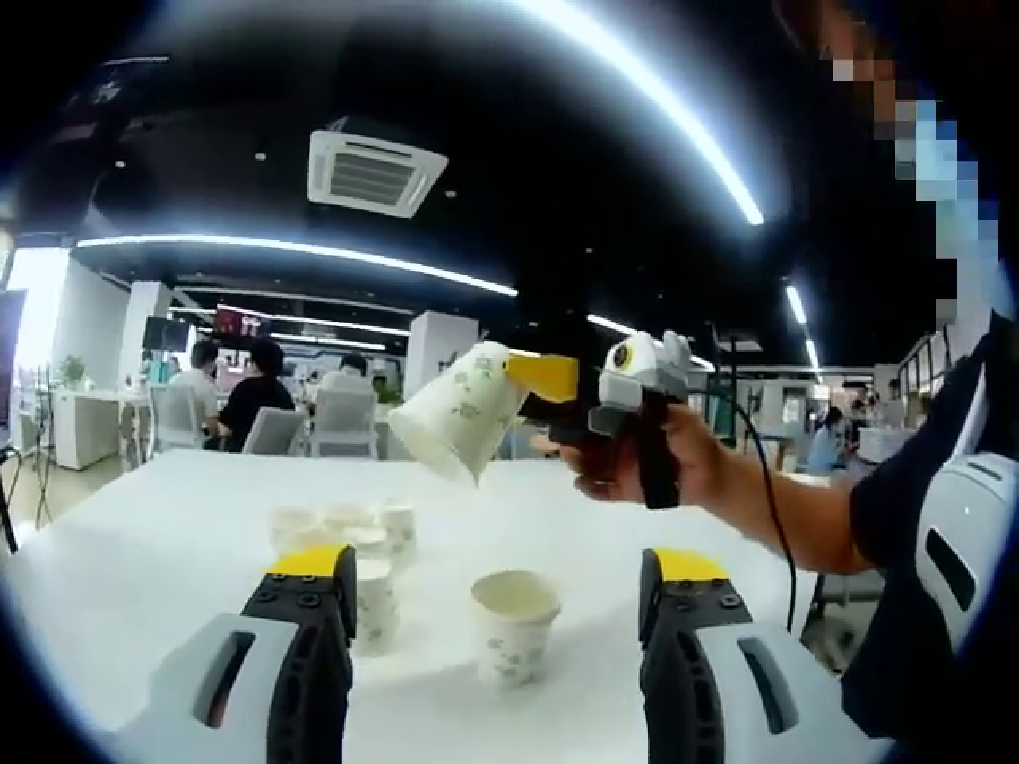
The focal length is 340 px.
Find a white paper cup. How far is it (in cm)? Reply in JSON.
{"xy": [454, 422], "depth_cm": 19.1}
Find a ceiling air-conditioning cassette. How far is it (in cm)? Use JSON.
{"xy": [370, 174], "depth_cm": 187.0}
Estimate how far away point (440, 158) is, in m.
1.770
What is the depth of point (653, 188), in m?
2.076
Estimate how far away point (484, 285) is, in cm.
415.6
